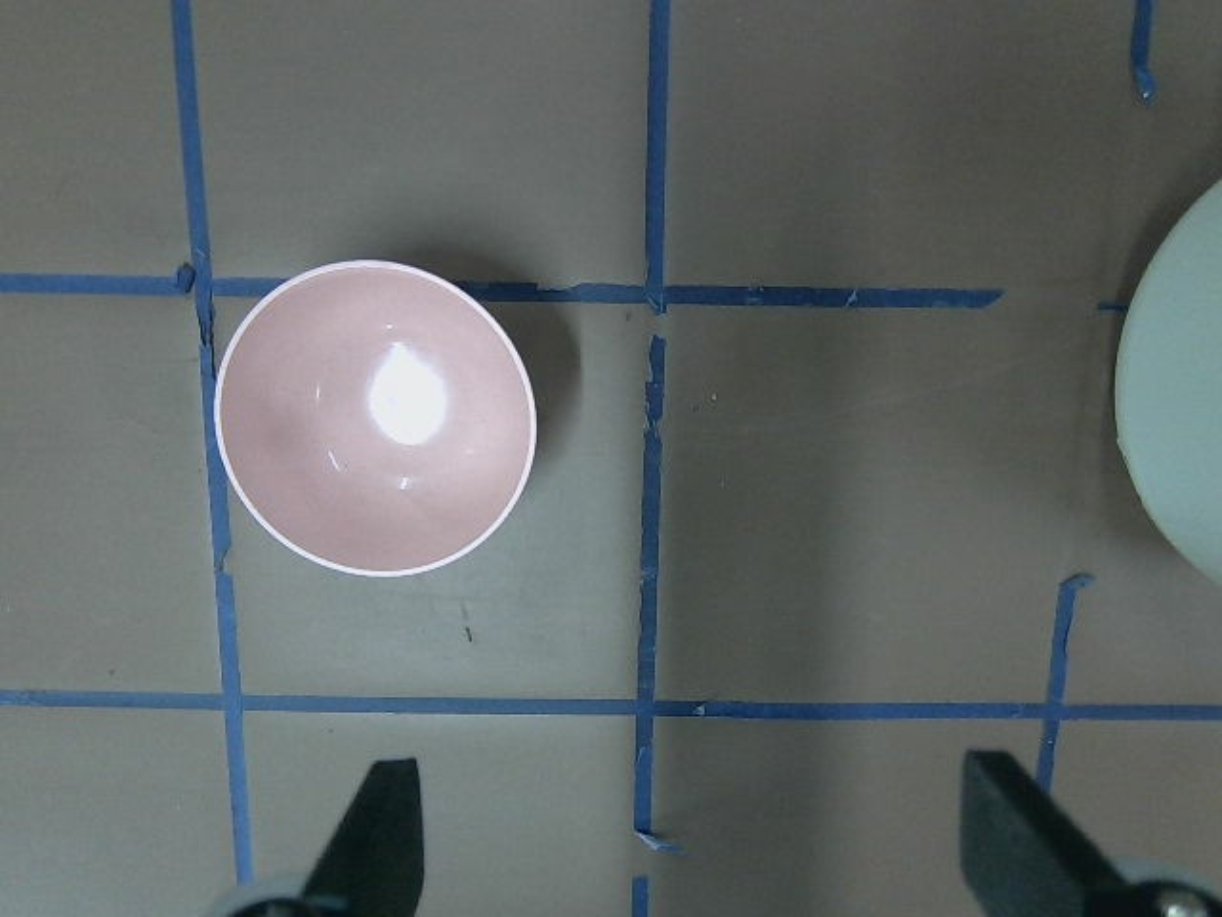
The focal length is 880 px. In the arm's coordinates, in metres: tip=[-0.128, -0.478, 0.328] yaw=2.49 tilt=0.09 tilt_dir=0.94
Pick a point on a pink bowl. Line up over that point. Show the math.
Pink bowl: at (375, 402)
Going straight down, the gripper lands at: (637, 448)
Error right in the picture ≈ -0.141 m
Error up in the picture ≈ 0.027 m
Picture right, in the arm's axes = (cos(yaw), sin(yaw)) = (cos(2.49), sin(2.49)) = (-0.795, 0.606)
Picture up, in the arm's axes = (-sin(yaw), cos(yaw)) = (-0.606, -0.795)
Move = error right · picture right + error up · picture up = -0.141 · (-0.795, 0.606) + 0.027 · (-0.606, -0.795) = (0.096, -0.107) m
Goal = tip + move = (-0.128, -0.478) + (0.096, -0.107) = (-0.032, -0.585) m
Distance to move = √(0.096² + (-0.107)²) = 0.144 m
Lined up before the move (within 0.02 m)? 0.144 ≥ 0.02, so no
